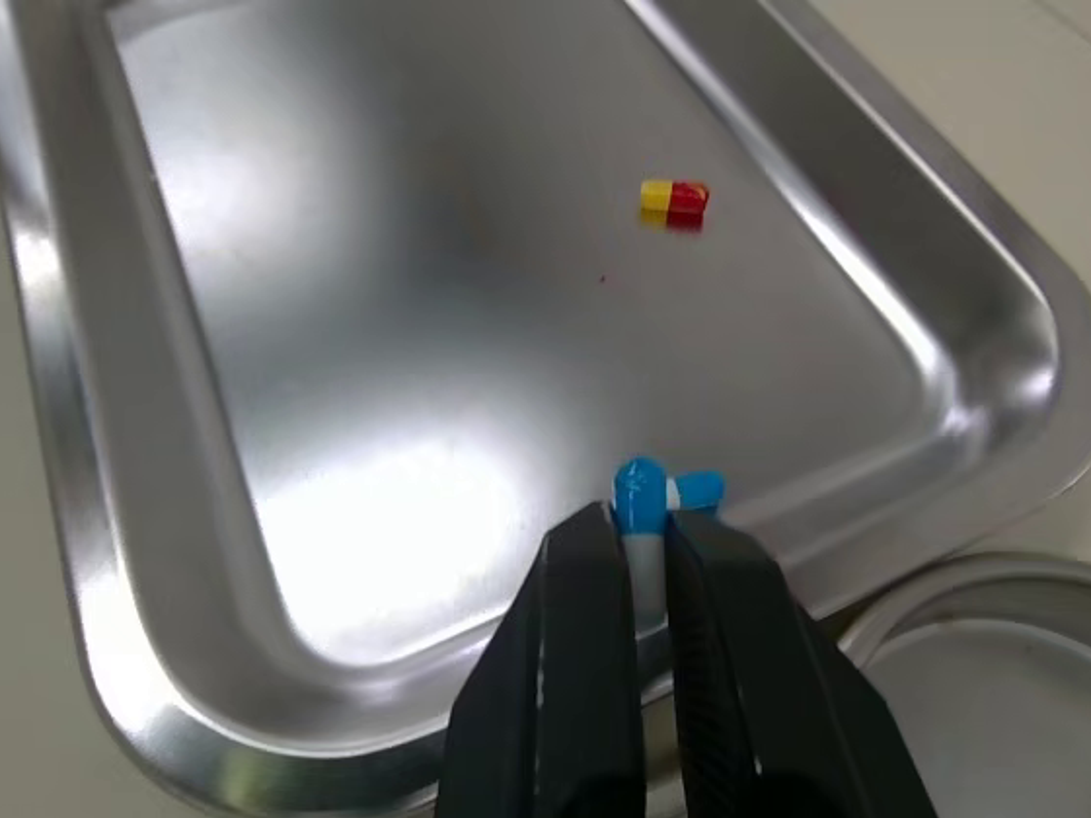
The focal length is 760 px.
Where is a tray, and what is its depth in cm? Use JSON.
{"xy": [425, 388], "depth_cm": 18.1}
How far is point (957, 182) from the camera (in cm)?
18.3
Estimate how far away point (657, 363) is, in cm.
18.7
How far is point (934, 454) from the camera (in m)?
0.166
